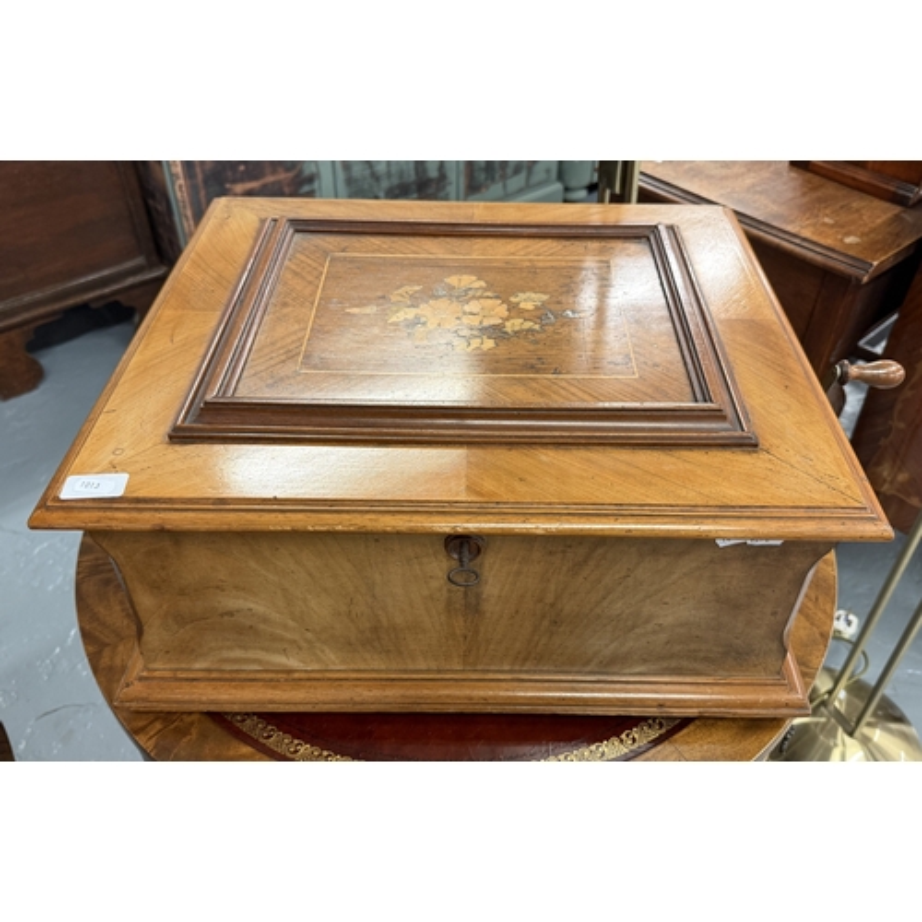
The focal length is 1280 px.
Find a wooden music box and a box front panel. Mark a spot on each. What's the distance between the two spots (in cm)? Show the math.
Wooden music box: at (467, 465), depth ≈ 82.8 cm
Box front panel: at (456, 622), depth ≈ 87.9 cm
Offset across the image ≈ 10.8 cm
Depth offset = 87.9 - 82.8 = 5.1 cm
Total distance = √(offset across the image² + depth offset²) = √(10.8² + 5.1²) = 11.9 cm
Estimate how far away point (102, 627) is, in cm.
95.6
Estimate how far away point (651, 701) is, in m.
0.90
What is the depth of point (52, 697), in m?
1.25
